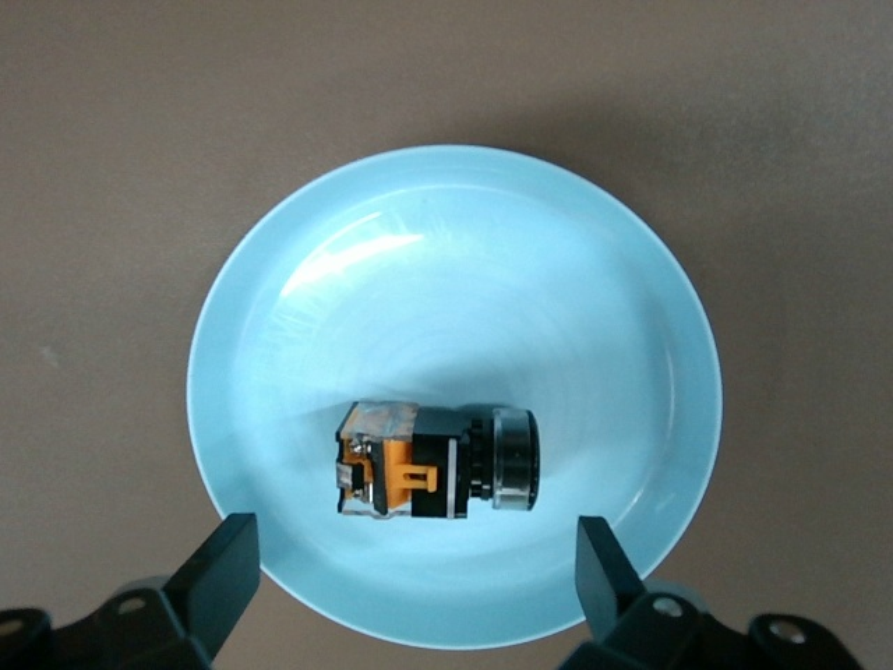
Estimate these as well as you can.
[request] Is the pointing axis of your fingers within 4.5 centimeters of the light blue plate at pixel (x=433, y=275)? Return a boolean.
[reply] False
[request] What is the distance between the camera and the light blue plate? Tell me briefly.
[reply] Looks like 18.9 centimeters.
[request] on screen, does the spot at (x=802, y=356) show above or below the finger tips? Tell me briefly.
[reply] The spot at (x=802, y=356) appears above the finger tips in the image.
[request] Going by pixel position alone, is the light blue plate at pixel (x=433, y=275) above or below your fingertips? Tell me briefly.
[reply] In the image, the light blue plate at pixel (x=433, y=275) is above the fingertips.
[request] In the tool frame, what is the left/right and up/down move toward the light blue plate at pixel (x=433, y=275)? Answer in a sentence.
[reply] It's 0.4 centimeters right and 8.3 centimeters up in the gripper's frame.
